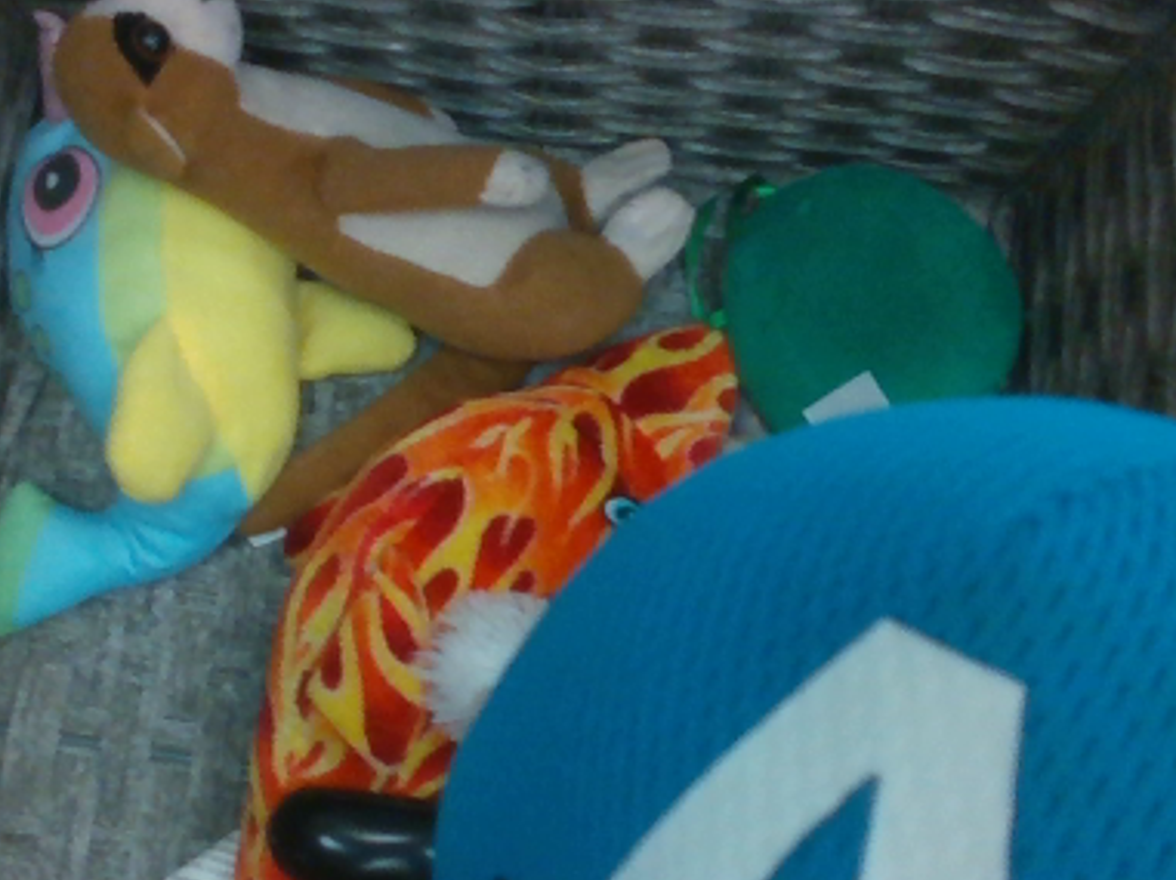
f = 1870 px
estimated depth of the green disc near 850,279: 60 centimetres.
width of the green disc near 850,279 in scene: 10 centimetres.
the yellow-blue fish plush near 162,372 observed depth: 57 centimetres.
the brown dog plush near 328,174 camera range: 54 centimetres.
